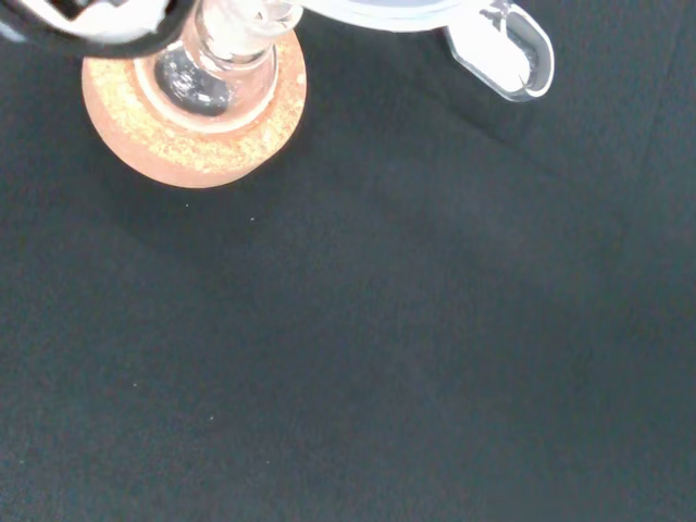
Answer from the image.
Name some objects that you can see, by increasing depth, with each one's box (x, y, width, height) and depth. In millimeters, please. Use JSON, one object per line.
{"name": "round cork coaster", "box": [82, 33, 225, 155], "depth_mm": 230}
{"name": "clear glass flask", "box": [134, 0, 168, 134], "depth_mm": 232}

